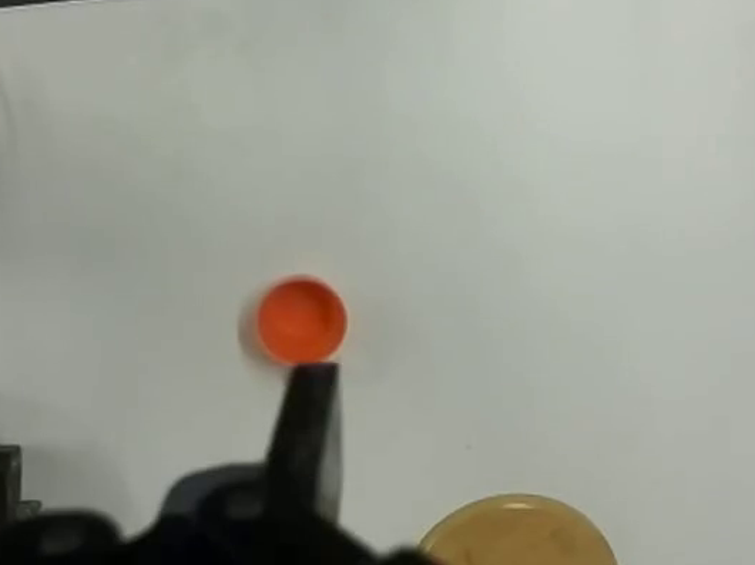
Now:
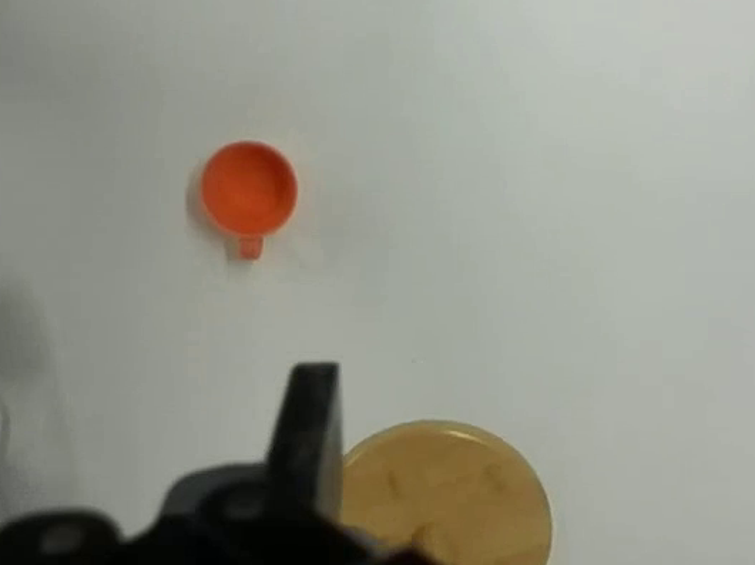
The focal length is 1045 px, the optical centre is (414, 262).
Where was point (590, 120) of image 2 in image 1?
[597, 202]
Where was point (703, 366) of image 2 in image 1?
[732, 401]
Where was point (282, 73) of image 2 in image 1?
[312, 208]
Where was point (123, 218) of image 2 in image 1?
[183, 364]
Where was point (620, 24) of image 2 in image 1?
[610, 114]
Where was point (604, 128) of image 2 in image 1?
[611, 207]
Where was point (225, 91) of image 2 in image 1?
[262, 233]
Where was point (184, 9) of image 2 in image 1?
[212, 166]
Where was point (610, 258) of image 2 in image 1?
[634, 320]
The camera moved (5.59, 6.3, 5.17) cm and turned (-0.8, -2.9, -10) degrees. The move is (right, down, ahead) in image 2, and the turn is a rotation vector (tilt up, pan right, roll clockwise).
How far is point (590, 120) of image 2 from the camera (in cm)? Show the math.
In image 1: (597, 202)
Lens distortion: small
Corrected for the turn = (597, 202) rotated by (0.8, 2.9, 10) degrees = (661, 224)
Parallax in y = 224 − 120 = 104 px
Pixels from centre = 224 − 262 = -38 px
Depth = (focal length × move down − pixels from centre × move ahead) / parallax = (1045 × 6.3 − (-38) × 5.17) / 104 = (6583.5 − (-196.46)) / 104 = 6779.96 / 104 = 65.2 cm
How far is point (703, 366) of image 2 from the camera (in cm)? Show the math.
In image 1: (732, 401)
Lens distortion: small
Corrected for the turn = (732, 401) rotated by (0.8, 2.9, 10) degrees = (761, 447)
Parallax in y = 447 − 366 = 81 px
Pixels from centre = 447 − 262 = 185 px
Depth = (focal length × move down − pixels from centre × move ahead) / parallax = (1045 × 6.3 − 185 × 5.17) / 81 = (6583.5 − 956.45) / 81 = 5627.05 / 81 = 69.5 cm
